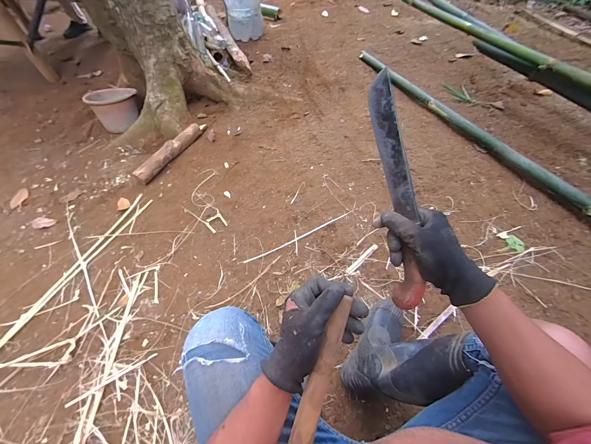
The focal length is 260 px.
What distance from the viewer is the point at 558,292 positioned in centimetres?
74.4

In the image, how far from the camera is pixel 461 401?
0.411 meters

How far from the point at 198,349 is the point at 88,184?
1.313 metres

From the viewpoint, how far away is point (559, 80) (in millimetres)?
993

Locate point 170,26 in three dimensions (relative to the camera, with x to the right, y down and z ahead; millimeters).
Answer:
(-663, -1034, 1382)

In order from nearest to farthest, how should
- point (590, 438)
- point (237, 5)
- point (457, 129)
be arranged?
point (590, 438) < point (457, 129) < point (237, 5)

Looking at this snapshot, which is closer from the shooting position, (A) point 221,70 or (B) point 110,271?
(B) point 110,271

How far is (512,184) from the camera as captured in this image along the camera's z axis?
0.987m

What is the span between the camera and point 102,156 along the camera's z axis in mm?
1387

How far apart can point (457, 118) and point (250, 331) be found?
1265 millimetres

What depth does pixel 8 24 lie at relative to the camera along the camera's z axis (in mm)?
1528

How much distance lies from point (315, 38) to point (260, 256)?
174.8 cm

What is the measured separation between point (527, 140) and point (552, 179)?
0.322 metres

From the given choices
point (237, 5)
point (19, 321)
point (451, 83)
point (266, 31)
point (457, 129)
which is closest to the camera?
point (19, 321)

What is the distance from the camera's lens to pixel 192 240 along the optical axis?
101.9cm

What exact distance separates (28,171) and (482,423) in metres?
2.006

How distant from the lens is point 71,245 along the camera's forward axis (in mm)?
1052

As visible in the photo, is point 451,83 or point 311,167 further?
point 451,83

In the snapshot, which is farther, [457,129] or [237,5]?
[237,5]

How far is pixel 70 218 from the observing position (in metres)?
1.149

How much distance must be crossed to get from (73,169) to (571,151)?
2254mm

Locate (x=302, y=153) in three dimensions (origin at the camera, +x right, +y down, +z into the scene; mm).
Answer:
(33, -321, 1218)

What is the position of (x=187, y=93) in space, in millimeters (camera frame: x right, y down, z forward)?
(-661, -783, 1598)
